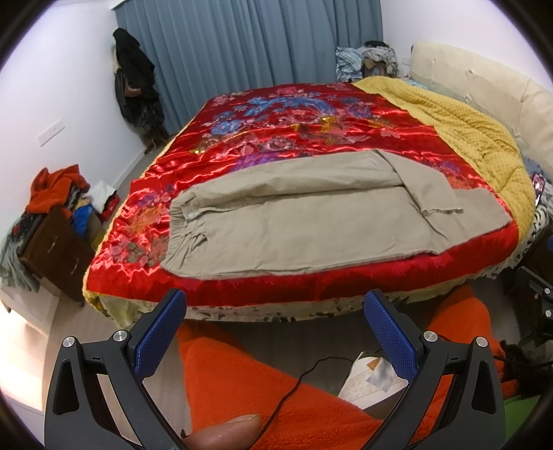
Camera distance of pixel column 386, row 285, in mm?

375 mm

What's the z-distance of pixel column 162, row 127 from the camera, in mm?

2635 mm

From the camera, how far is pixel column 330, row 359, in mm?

691 mm

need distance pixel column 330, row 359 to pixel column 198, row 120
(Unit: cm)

150.8 cm

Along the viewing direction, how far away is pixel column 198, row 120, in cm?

122.6 cm

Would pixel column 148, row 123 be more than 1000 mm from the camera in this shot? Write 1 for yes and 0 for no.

1

